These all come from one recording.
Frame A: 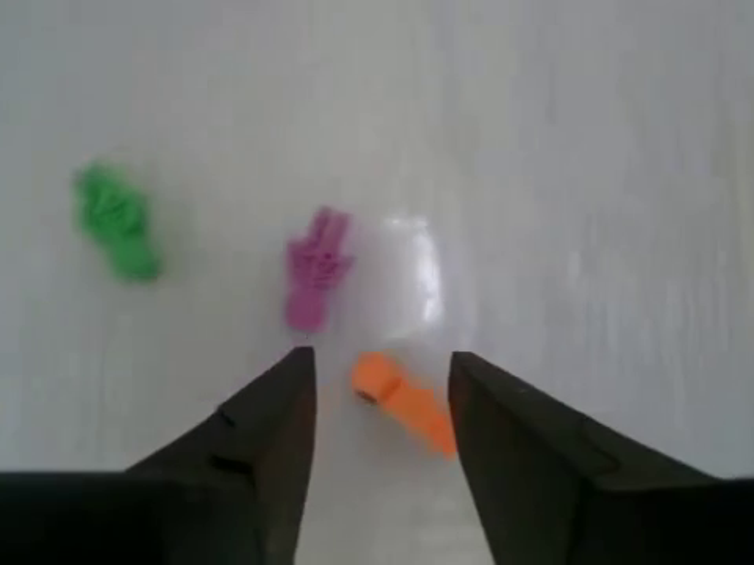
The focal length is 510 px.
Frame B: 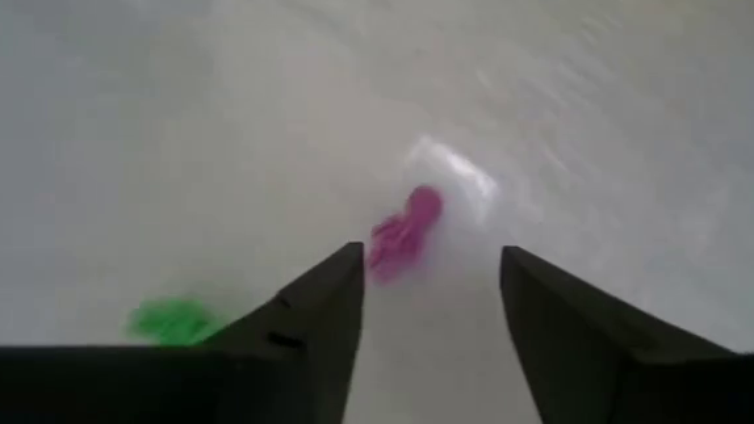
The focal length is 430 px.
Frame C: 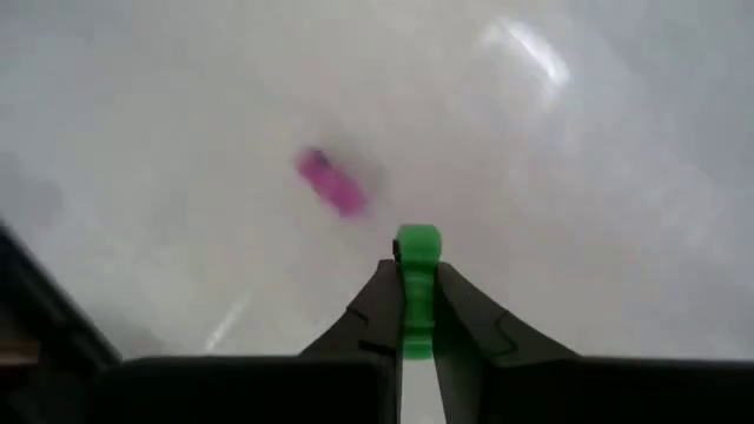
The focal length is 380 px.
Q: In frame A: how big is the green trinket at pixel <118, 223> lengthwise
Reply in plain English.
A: In real life, the green trinket at pixel <118, 223> is about 0.039 m long.
